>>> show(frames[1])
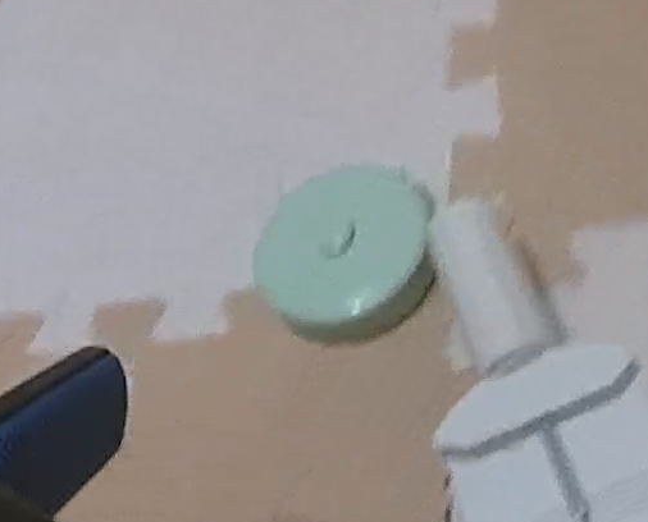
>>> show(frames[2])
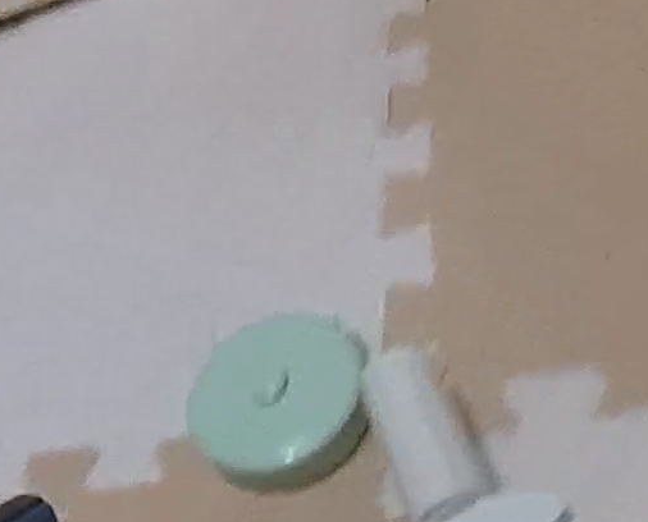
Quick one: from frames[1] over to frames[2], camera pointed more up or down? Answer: Up.
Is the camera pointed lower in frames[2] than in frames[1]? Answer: No.
